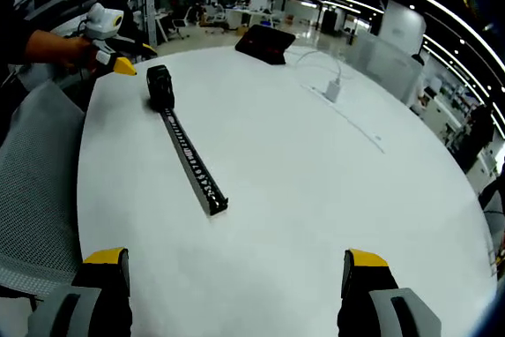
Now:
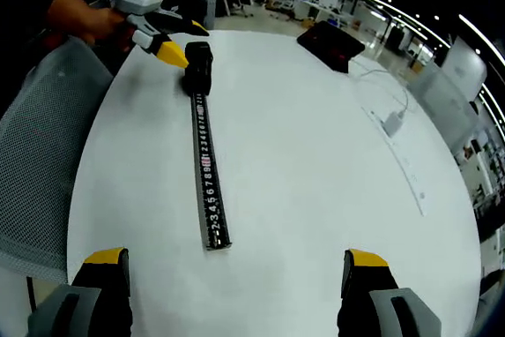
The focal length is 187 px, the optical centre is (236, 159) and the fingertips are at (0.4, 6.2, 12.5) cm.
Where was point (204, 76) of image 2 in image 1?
[167, 94]
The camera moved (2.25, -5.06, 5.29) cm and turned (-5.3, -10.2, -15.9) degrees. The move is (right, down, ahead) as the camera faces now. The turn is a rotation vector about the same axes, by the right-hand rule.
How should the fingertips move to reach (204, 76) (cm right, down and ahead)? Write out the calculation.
In image 1: (167, 94)
Lens distortion: too large to triangulate
Estimated depth ≈ 28.6 cm
Right of the camera ≈ -5.4 cm
Down from the camera ≈ -13.8 cm
Offset = (right, down, depth) - fingertips = (-5.4, -13.8, 28.6) - (0.4, 6.2, 12.5) = (-5.8, -20.0, 16.1) cm
Between the fingers? no
